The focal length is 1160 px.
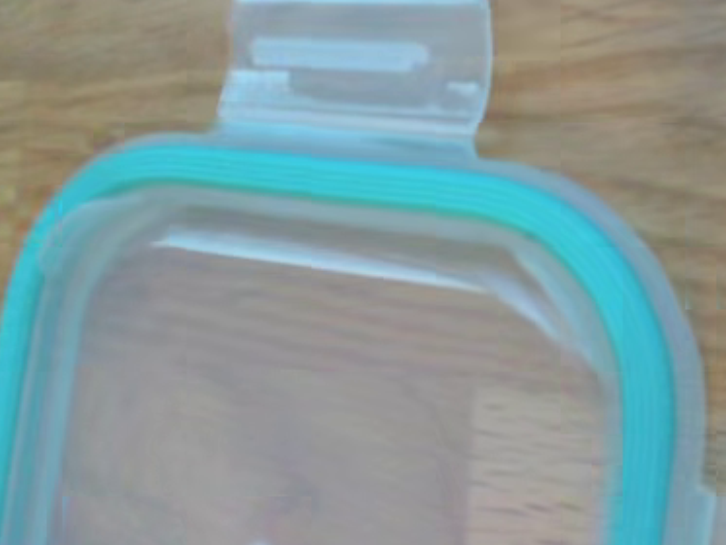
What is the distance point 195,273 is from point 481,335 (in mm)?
55

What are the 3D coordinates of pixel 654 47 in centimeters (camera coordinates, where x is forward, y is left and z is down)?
(16.1, -4.1, -3.2)

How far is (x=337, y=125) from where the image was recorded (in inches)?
7.41

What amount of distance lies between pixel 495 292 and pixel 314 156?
3.8cm

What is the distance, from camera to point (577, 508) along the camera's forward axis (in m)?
0.163

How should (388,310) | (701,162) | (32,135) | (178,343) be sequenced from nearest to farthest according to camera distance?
(701,162) → (388,310) → (178,343) → (32,135)

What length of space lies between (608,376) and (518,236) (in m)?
0.024

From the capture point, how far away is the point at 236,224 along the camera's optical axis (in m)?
0.197

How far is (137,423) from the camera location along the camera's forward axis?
0.207 meters

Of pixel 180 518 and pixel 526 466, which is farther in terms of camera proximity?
pixel 180 518

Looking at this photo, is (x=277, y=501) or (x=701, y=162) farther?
(x=277, y=501)

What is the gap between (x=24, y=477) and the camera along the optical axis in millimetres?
219

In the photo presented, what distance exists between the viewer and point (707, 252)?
0.510 ft

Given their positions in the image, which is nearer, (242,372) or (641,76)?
(641,76)

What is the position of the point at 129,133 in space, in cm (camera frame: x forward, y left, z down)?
(21.4, 4.2, -2.5)

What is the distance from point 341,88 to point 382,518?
0.068 metres

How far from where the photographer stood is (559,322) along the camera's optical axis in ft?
0.544

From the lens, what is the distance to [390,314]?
181 millimetres

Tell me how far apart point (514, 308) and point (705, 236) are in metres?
0.030

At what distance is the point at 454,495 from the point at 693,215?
0.054 meters

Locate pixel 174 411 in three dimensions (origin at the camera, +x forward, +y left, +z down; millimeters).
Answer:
(203, 32, 24)

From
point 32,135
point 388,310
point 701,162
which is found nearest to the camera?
point 701,162

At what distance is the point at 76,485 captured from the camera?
0.213m
